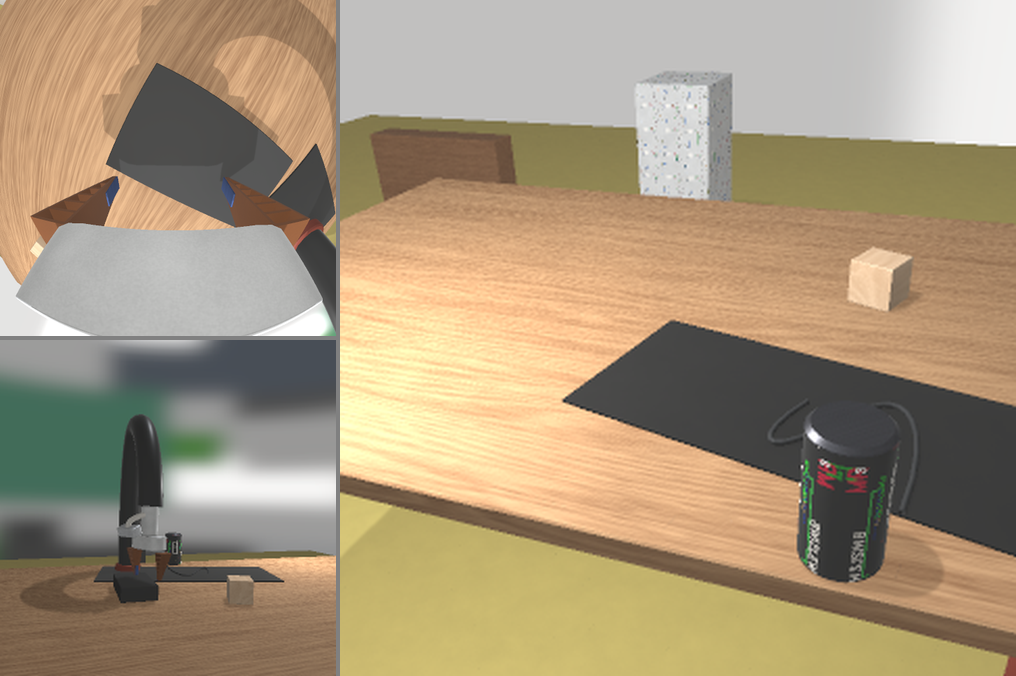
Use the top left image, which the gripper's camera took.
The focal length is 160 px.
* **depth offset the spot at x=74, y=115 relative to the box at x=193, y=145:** 3 cm
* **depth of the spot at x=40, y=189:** 19 cm
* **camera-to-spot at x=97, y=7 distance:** 10 cm
